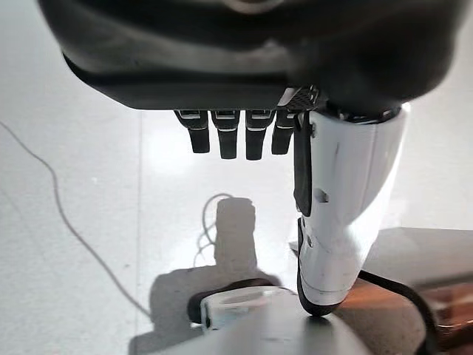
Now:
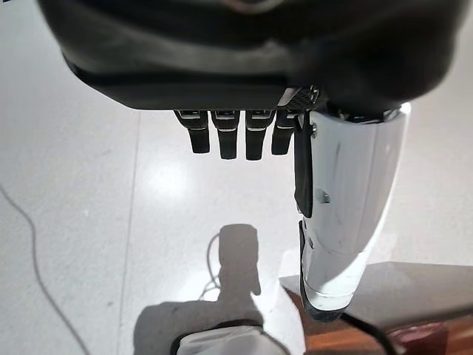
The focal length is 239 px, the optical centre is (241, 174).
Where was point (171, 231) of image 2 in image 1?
[181, 198]
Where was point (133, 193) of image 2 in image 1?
[141, 160]
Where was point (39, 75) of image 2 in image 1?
[31, 35]
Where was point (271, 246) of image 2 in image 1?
[281, 212]
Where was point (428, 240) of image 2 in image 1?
[438, 206]
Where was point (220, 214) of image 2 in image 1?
[230, 182]
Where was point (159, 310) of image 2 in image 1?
[174, 272]
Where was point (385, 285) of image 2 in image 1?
[392, 249]
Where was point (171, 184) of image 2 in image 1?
[179, 151]
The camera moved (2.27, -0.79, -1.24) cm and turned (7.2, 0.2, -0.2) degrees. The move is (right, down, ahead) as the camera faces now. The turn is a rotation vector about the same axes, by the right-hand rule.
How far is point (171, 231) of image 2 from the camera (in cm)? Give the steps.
Same point in image 1: (181, 198)
Lens distortion: small
With the camera's turn undone = (181, 198) rotated by (-7.2, -0.2, 0.2) degrees = (179, 229)
Parallax in x = 179 - 171 = 8 px, too small to triangulate
Depth by eye: about 58.0 cm
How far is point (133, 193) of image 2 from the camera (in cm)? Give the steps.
Same point in image 1: (141, 160)
Lens distortion: small
With the camera's turn undone = (141, 160) rotated by (-7.2, -0.2, 0.2) degrees = (140, 190)
Parallax in x = 140 - 133 = 7 px, too small to triangulate
Depth by eye: about 62.0 cm
